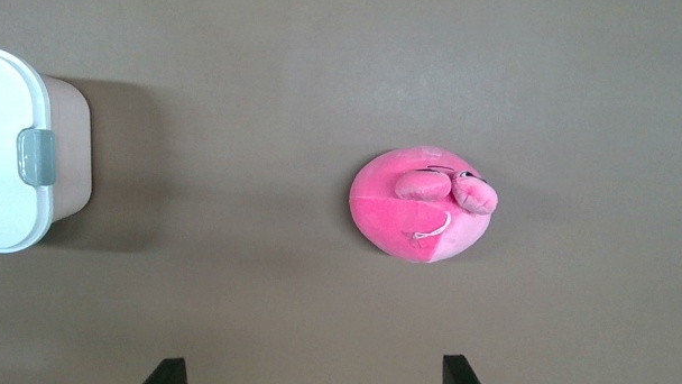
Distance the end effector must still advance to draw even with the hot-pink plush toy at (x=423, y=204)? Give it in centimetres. approx. 34.2 centimetres
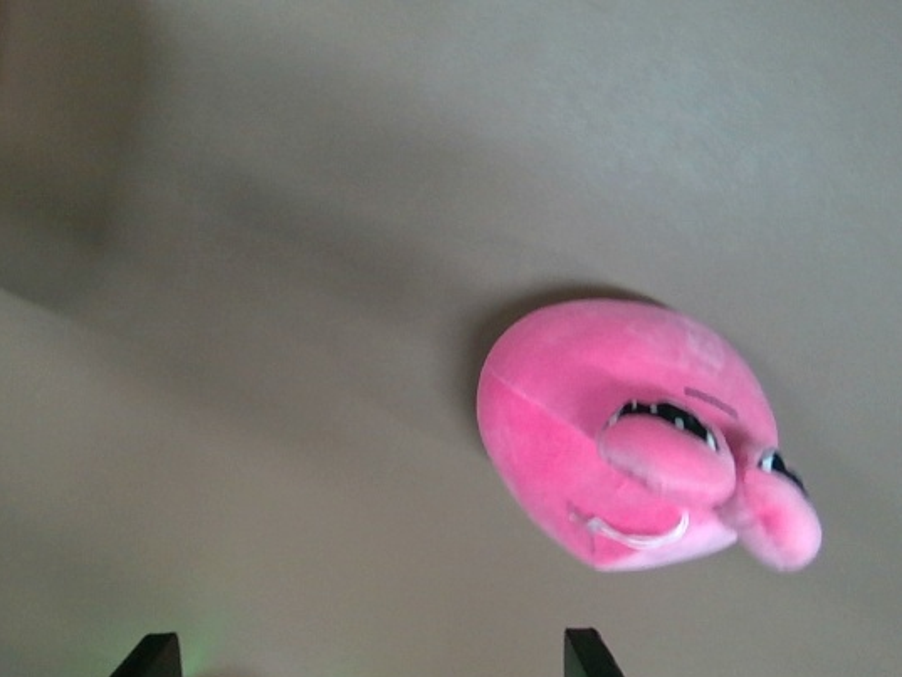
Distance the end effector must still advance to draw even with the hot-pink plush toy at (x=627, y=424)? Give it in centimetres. approx. 12.7 centimetres
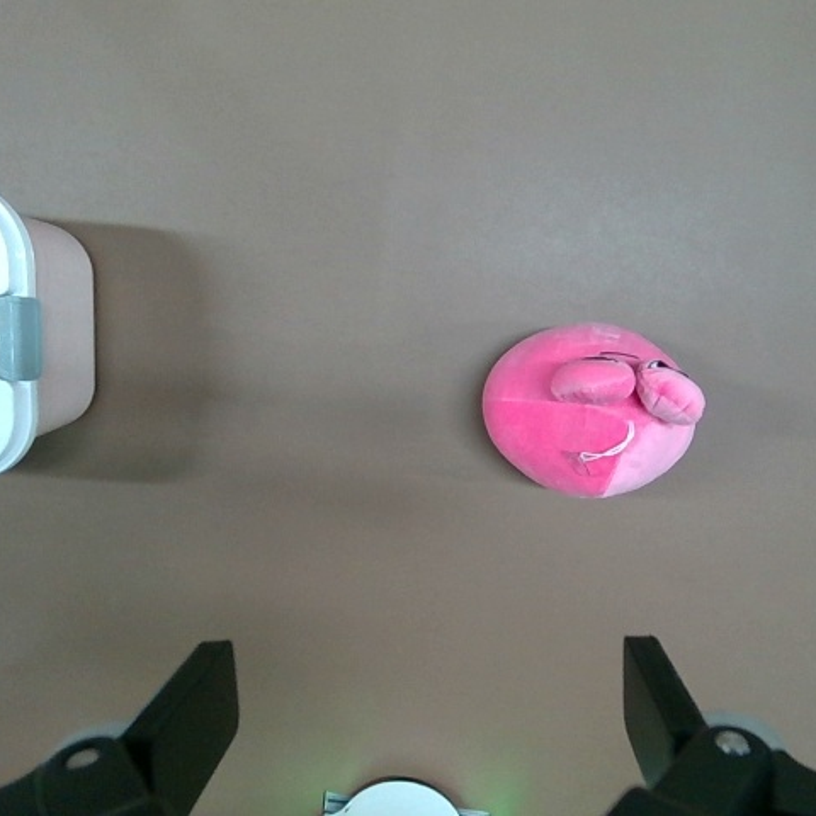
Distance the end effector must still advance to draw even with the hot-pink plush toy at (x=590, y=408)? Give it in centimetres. approx. 34.8 centimetres
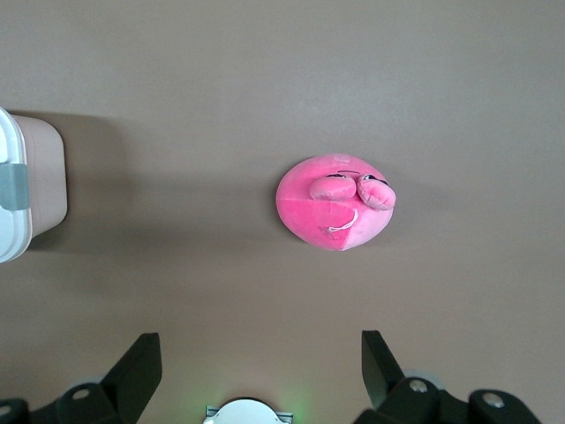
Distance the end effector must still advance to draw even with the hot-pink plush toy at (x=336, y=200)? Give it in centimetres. approx. 29.1 centimetres
